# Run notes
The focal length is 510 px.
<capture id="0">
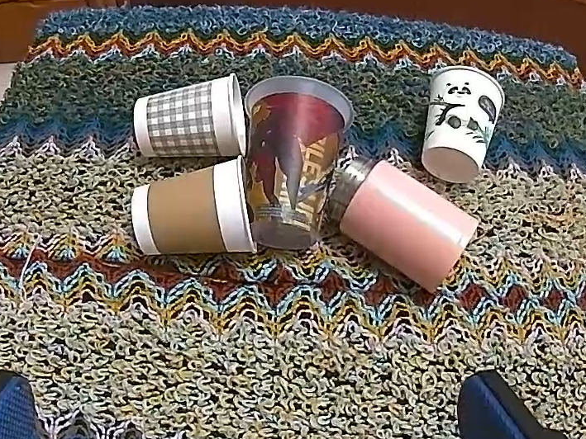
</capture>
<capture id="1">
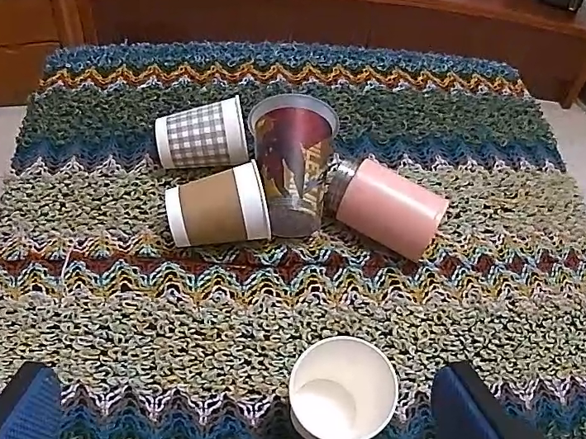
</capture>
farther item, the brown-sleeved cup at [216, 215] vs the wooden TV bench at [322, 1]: wooden TV bench
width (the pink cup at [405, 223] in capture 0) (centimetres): 6.2
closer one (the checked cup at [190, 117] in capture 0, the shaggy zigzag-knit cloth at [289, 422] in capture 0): shaggy zigzag-knit cloth
